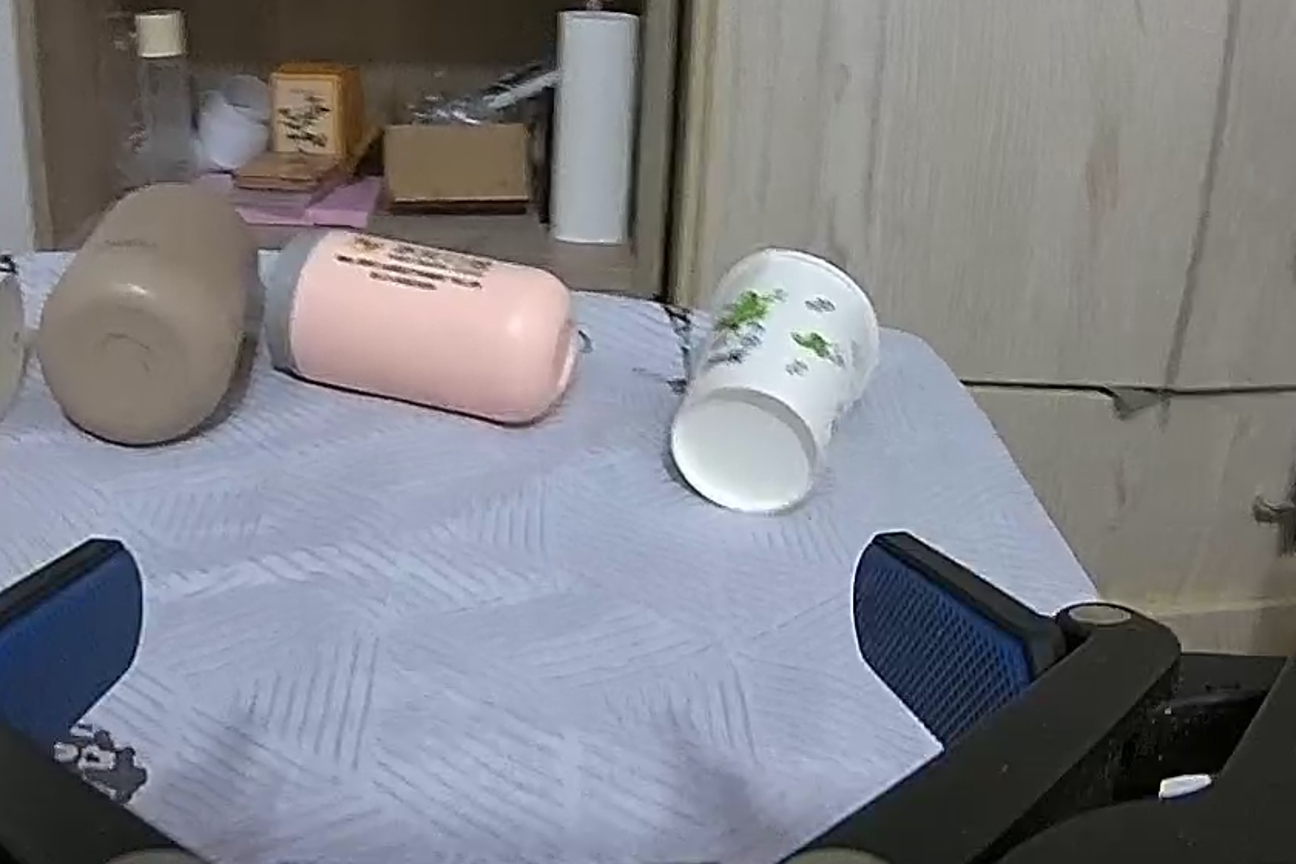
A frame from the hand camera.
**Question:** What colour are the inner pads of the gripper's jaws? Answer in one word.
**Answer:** Blue

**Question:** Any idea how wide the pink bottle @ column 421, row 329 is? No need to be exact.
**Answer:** About 0.06 m.

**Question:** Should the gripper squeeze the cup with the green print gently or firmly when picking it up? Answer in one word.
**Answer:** Gently

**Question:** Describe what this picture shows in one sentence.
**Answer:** Between the blue-padded jaws of a gripper, several drink containers lie on their sides on a pale, textured tablecloth, with a cluttered shelf and wooden panels behind them.

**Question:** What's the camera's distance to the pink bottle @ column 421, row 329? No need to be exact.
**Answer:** About 0.44 m.

